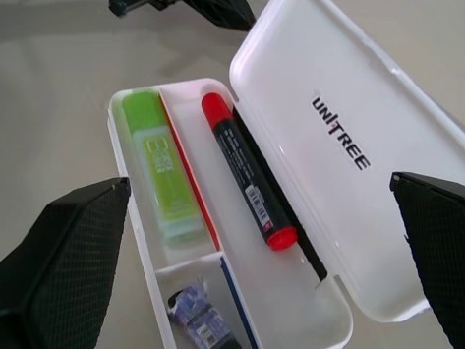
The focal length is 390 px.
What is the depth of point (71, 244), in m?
0.068
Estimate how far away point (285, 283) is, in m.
0.209
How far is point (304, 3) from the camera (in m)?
0.235
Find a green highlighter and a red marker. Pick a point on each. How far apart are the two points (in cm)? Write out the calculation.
Green highlighter: pixel (177, 214), depth ~ 21.3 cm
Red marker: pixel (278, 232), depth ~ 21.0 cm
Offset in the image plane ~ 5.6 cm
Depth offset = 21.3 - 21.0 = 0.3 cm
Distance = sqrt(offset in the image plane**2 + depth offset**2) = sqrt(5.6**2 + 0.3**2) = 5.6 cm
